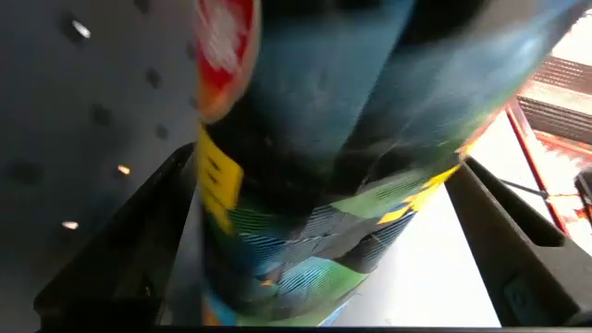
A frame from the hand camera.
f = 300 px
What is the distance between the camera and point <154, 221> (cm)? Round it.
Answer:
8 cm
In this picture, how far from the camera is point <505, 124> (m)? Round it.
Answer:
0.38 m
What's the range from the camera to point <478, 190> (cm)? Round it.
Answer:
9 cm
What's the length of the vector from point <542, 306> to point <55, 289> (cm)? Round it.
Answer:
11 cm
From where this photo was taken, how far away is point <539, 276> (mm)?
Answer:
72 mm
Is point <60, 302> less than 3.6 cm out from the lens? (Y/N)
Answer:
N
